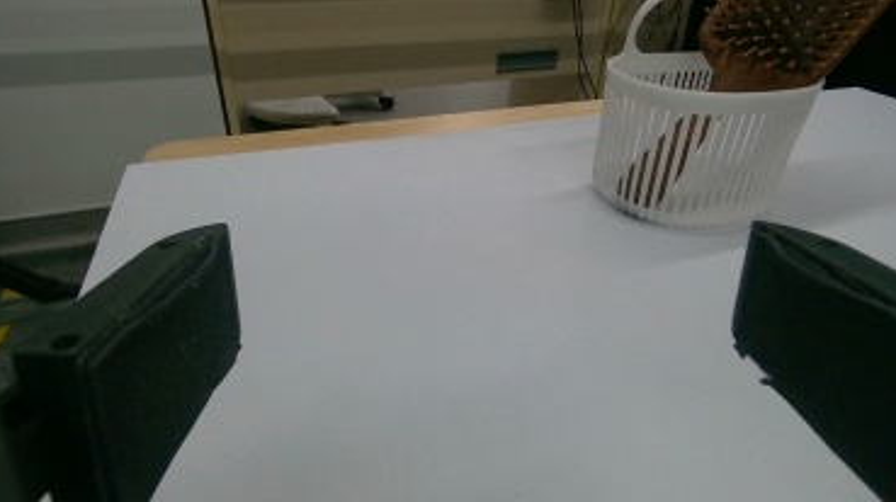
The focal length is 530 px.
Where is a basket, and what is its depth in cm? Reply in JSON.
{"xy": [693, 149], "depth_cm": 31.8}
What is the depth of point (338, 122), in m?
2.068
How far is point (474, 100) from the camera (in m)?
2.083
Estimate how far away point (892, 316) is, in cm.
6.3
